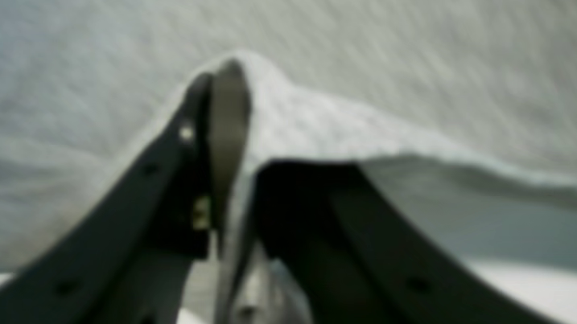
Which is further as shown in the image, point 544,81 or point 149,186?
point 544,81

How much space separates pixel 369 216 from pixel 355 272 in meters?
0.011

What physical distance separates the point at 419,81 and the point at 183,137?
0.362 feet

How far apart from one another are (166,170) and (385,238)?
41 mm

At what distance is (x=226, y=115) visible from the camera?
0.093 metres

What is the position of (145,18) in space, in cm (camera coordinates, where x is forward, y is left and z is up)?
(21.4, 7.3, 7.4)

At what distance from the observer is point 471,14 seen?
16.6cm

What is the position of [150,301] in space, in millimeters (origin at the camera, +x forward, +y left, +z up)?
(75, 23, -23)

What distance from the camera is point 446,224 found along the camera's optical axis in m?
0.160

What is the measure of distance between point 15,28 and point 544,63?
27.2 centimetres

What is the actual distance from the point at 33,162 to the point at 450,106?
0.210m

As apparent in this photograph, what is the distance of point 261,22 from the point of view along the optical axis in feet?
0.635

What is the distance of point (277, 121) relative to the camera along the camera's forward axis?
91 mm

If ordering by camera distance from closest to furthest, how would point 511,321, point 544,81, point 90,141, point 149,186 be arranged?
point 511,321
point 149,186
point 544,81
point 90,141

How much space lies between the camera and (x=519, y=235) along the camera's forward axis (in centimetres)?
16.3

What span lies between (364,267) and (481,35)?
0.131 metres

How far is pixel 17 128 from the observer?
0.779 feet

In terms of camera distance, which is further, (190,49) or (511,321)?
(190,49)

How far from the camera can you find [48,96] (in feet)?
0.760

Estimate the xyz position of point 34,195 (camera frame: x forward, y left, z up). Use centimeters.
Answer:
(23.0, 13.8, -1.8)

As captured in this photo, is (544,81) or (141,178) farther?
(544,81)

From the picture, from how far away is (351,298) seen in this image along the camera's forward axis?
0.233 ft

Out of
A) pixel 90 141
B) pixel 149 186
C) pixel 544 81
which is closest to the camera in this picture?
pixel 149 186
